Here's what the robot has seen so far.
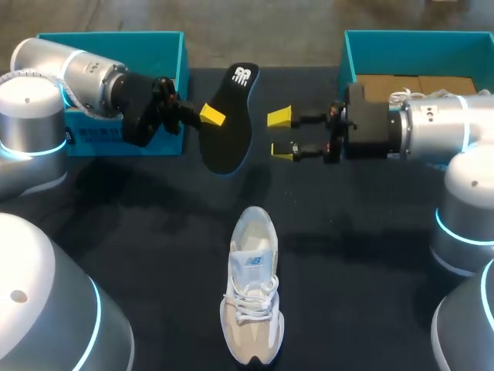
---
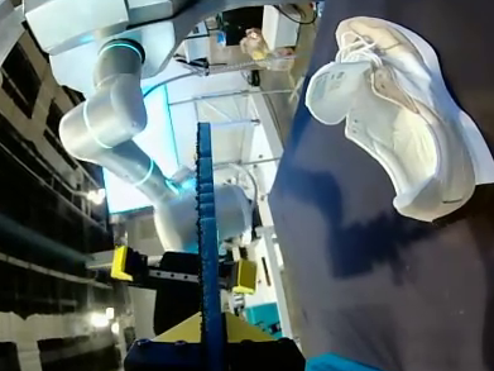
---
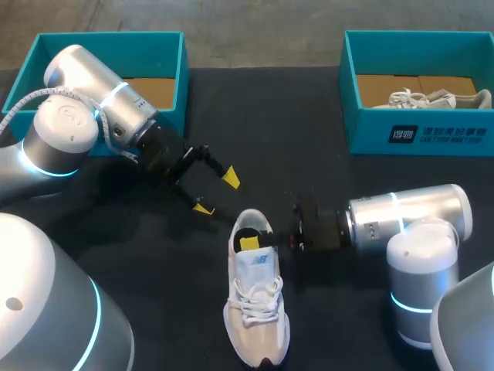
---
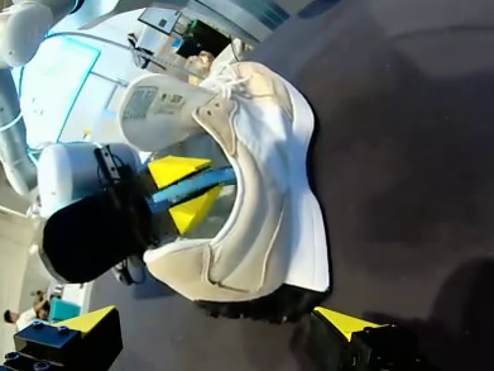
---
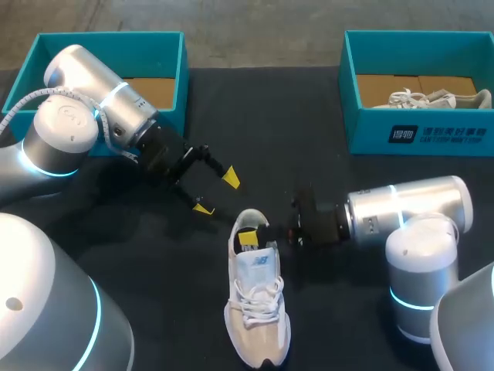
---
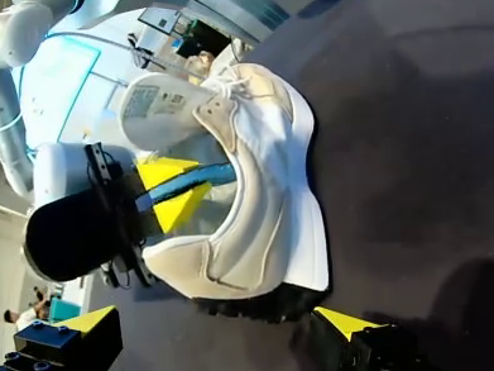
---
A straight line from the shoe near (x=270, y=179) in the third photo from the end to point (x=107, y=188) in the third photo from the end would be 14 cm long.
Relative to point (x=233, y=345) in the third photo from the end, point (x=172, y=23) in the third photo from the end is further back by 207 cm.
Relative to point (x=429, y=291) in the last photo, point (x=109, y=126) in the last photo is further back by 302 cm.
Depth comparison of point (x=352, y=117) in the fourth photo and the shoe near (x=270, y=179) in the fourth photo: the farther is point (x=352, y=117) in the fourth photo.
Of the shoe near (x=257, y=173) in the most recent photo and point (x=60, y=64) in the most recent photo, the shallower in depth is the shoe near (x=257, y=173) in the most recent photo.
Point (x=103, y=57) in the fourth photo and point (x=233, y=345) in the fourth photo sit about 344 cm from each other.
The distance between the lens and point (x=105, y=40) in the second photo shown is 54 cm.
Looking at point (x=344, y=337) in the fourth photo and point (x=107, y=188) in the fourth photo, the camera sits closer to point (x=344, y=337) in the fourth photo.
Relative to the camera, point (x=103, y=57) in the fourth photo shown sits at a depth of 265 cm.
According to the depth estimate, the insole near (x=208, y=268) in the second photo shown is 9 cm from the camera.
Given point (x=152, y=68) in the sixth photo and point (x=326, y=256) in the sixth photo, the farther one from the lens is point (x=152, y=68) in the sixth photo.
